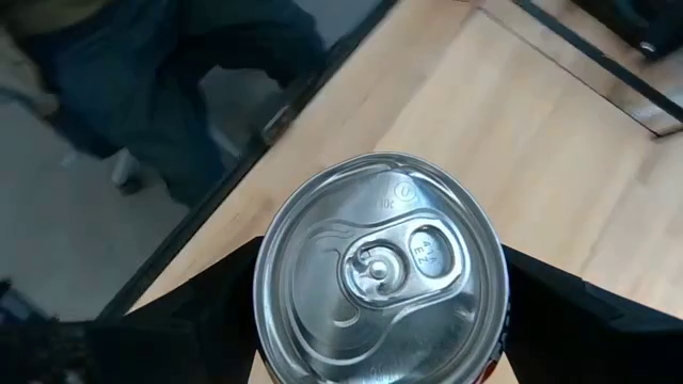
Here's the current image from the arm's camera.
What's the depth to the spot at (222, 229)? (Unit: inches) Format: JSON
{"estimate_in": 15.7}

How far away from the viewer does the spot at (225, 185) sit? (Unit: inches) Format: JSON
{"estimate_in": 16.1}

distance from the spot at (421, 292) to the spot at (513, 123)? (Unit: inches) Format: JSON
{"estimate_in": 10.8}

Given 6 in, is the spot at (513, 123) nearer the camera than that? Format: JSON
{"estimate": false}

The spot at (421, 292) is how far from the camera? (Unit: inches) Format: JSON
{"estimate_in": 2.7}

